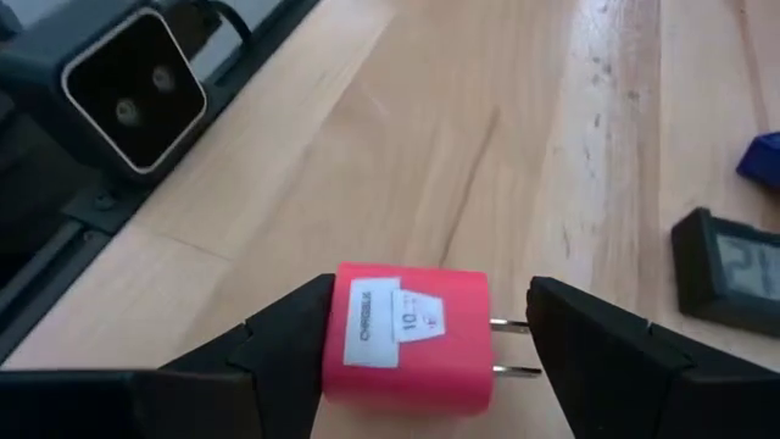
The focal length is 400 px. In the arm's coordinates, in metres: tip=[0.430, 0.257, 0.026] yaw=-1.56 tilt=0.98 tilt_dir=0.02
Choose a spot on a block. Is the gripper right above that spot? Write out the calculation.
Block: pixel (434, 304)
Going straight down, the gripper lands at: (429, 288)
Offset right in the image ≈ 0.000 m
Offset up in the image ≈ -0.012 m
Image right, in the arm's axes = (cos(yaw), sin(yaw)) = (cos(-1.56), sin(-1.56)) = (0.011, -1.000)
Image up, in the arm's axes = (-sin(yaw), cos(yaw)) = (1.000, 0.011)
Move = offset right · image right + offset up · image up = 0.000 · (0.011, -1.000) + (-0.012) · (1.000, 0.011) = (-0.012, 0.000) m
Goal = tip + move = (0.430, 0.257) + (-0.012, 0.000) = (0.418, 0.257) m
Length of the move = √((-0.012)² + 0.000²) = 0.012 m
Lined up (within 0.02 m)? 0.012 < 0.02, so yes
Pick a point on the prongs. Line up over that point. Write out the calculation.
Prongs: pixel (513, 371)
Going straight down, the gripper lands at: (429, 288)
Offset right in the image ≈ 0.022 m
Offset up in the image ≈ -0.021 m
Image right, in the arm's axes = (cos(yaw), sin(yaw)) = (cos(-1.56), sin(-1.56)) = (0.011, -1.000)
Image up, in the arm's axes = (-sin(yaw), cos(yaw)) = (1.000, 0.011)
Move = offset right · image right + offset up · image up = 0.022 · (0.011, -1.000) + (-0.021) · (1.000, 0.011) = (-0.021, -0.022) m
Goal = tip + move = (0.430, 0.257) + (-0.021, -0.022) = (0.409, 0.235) m
Length of the move = √((-0.021)² + (-0.022)²) = 0.030 m
Lined up to begin with (within 0.02 m)? 0.030 ≥ 0.02, so no
